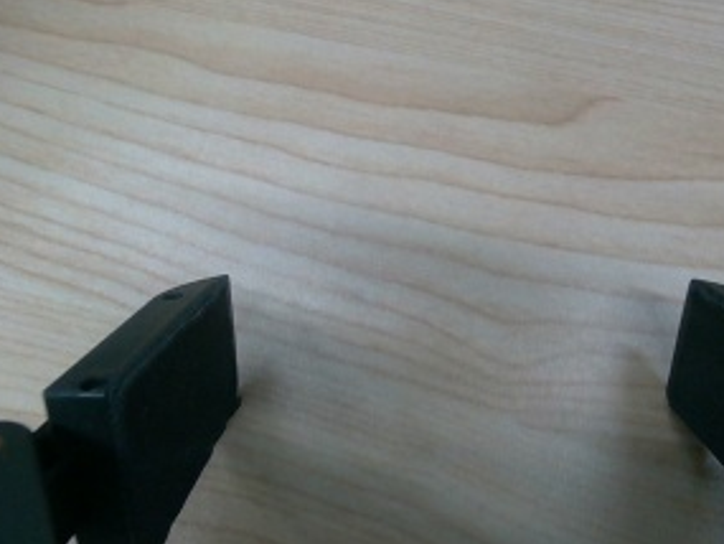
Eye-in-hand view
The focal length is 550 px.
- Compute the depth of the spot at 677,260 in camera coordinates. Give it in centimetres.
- 11.0 cm.
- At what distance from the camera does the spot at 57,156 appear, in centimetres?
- 13.6 cm.
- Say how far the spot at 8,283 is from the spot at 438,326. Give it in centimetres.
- 8.9 cm.
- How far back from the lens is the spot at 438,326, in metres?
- 0.107 m.
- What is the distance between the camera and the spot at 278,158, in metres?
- 0.131 m.
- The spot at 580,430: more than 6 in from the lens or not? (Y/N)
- N.
